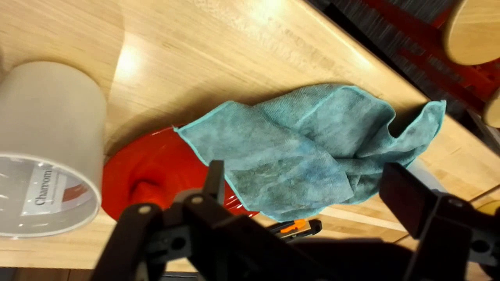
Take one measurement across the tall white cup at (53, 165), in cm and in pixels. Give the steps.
Real size ≈ 14.2 cm
Edges: (53, 62), (53, 235)
Size in pixels = 235 - 62 = 173 px
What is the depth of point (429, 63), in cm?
145.1
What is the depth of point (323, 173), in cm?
39.7
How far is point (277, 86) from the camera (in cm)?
32.4
